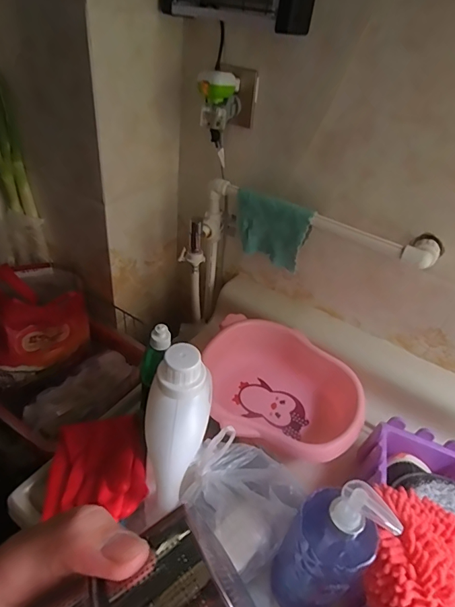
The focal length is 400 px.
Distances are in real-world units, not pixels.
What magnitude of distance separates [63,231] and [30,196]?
0.09 m

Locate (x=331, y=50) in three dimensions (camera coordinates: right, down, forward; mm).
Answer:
(152, -370, 592)

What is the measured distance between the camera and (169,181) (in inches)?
33.23

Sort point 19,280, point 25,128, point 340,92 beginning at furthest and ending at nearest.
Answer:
1. point 19,280
2. point 25,128
3. point 340,92

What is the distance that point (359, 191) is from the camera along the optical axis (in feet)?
2.22

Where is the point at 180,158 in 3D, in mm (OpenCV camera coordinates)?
(-102, -312, 871)

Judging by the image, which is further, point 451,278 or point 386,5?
point 451,278

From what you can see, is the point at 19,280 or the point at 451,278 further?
the point at 19,280

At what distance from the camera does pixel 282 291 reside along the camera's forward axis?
2.929 feet

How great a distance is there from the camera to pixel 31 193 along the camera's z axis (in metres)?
0.83

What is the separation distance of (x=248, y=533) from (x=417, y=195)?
54.6 centimetres

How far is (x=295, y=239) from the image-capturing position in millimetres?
724

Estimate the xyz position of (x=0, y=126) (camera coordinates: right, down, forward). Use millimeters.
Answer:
(-426, -333, 760)

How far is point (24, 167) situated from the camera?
2.645 feet

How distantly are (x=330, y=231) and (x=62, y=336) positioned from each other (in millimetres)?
536

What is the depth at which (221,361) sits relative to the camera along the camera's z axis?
773 mm

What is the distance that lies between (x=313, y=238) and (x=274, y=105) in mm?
240

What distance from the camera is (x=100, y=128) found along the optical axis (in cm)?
63.7

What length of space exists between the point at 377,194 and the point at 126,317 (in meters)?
0.59

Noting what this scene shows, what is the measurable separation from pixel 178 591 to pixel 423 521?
44.1cm

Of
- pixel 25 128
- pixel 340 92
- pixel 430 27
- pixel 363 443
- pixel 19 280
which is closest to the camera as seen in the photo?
pixel 430 27

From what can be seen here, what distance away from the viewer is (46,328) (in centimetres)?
72.7

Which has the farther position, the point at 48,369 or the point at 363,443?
the point at 48,369
